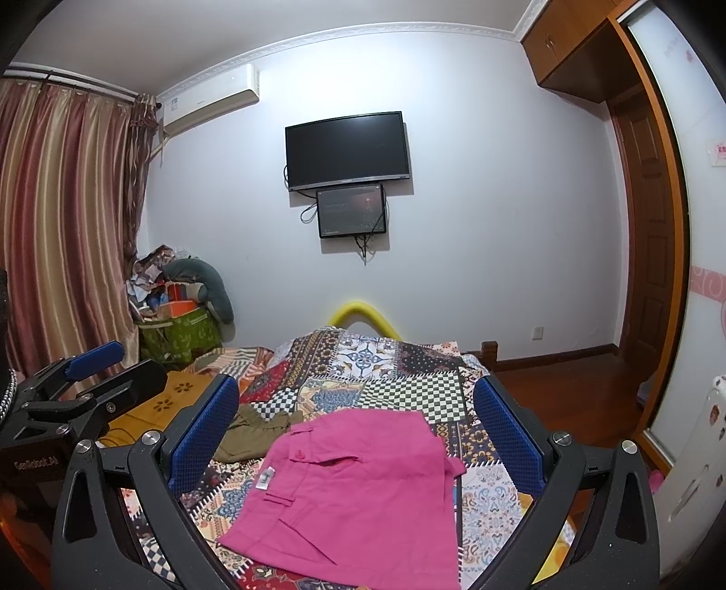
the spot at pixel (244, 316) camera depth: 1.89 m.
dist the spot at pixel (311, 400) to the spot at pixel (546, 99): 2.32 m.
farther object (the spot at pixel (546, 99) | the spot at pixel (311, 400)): The spot at pixel (546, 99).
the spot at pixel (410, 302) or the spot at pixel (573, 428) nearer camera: The spot at pixel (573, 428).
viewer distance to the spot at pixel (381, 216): 1.55 m.
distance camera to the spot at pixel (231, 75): 1.37 m.
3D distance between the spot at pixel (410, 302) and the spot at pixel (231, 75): 2.06 m.
